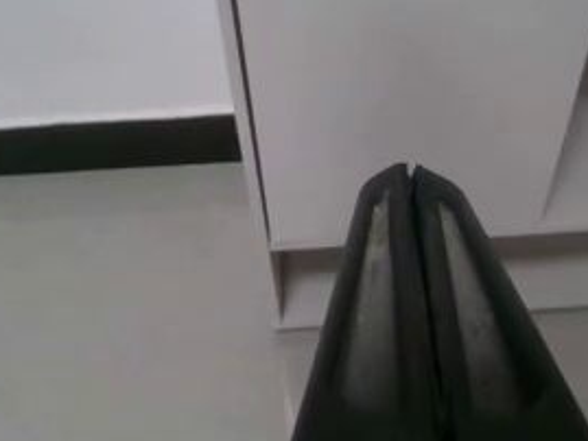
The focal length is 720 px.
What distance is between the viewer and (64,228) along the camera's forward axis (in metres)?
0.735

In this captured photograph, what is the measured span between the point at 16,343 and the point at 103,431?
12.5cm

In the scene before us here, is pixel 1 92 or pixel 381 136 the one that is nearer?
pixel 381 136

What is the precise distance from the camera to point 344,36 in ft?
1.357

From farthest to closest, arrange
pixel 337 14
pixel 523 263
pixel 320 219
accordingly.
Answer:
pixel 523 263 > pixel 320 219 > pixel 337 14

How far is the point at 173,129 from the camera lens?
740 millimetres

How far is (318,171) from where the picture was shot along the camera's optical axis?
49.5 cm

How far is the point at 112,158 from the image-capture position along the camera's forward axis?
2.496 feet

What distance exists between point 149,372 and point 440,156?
1.071 feet

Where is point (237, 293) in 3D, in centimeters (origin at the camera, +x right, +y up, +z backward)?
(-5.5, -7.0, -68.0)

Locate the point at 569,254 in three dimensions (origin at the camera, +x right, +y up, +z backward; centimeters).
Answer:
(26.9, -3.3, -67.7)

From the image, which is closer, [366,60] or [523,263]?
[366,60]

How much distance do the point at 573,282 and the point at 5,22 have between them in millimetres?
581

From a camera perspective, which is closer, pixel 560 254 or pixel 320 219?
pixel 320 219

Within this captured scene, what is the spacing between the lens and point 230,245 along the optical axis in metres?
0.713

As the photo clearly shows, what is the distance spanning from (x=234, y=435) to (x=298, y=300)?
132 millimetres

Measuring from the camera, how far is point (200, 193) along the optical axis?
2.459 ft

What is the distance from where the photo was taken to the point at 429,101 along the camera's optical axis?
45.4 cm

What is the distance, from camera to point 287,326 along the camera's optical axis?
64.1 centimetres

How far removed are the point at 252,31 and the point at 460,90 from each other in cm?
13.8

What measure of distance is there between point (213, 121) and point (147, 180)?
9.7cm

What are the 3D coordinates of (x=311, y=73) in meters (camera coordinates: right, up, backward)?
(0.010, 0.090, -0.432)

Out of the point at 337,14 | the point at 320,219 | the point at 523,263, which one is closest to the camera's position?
the point at 337,14
